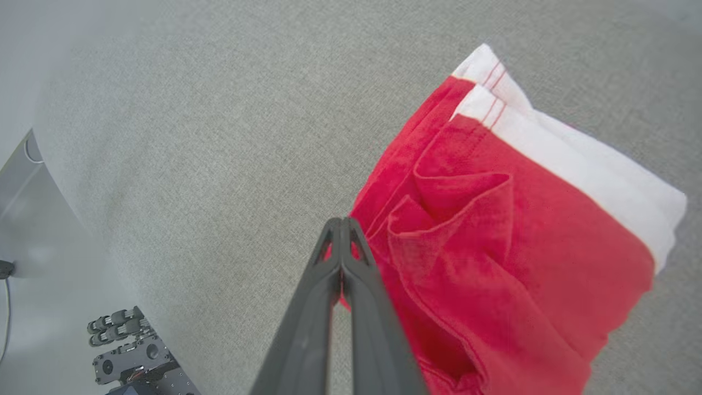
Work out how far the point at <146, 200> is from the camera's viewpoint. [inches]
=> About 9.2 inches.
Work out how far the point at <247, 348> is from the camera's viewpoint. [inches]
=> About 7.6 inches.
Work out how far the point at <367, 88> is from the camera's viewpoint. [inches]
=> About 7.8 inches.
Work out how far the point at <296, 191> is from the camera's viewpoint. [inches]
=> About 7.7 inches.
